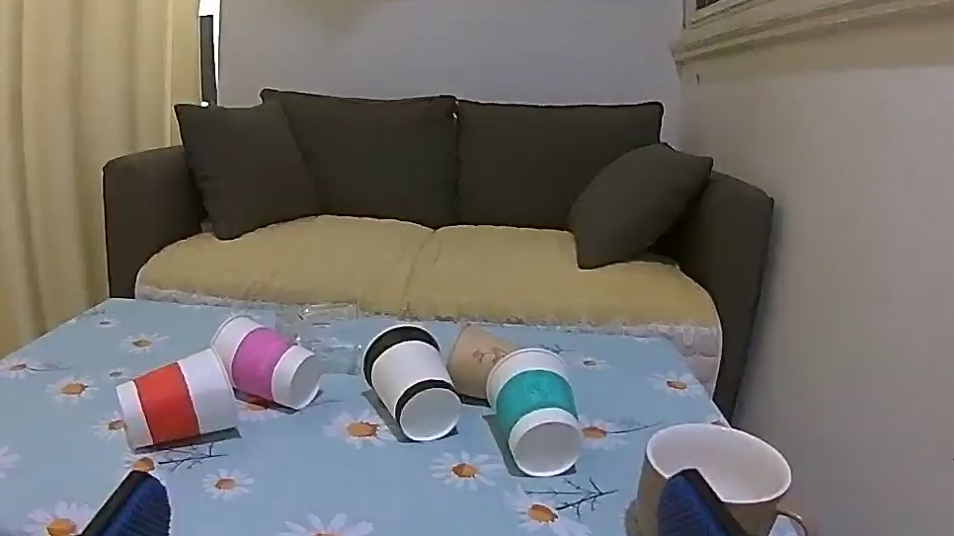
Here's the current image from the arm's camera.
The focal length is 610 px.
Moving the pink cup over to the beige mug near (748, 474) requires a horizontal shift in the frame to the right.
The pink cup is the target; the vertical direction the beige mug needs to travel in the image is up.
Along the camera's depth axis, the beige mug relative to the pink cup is closer.
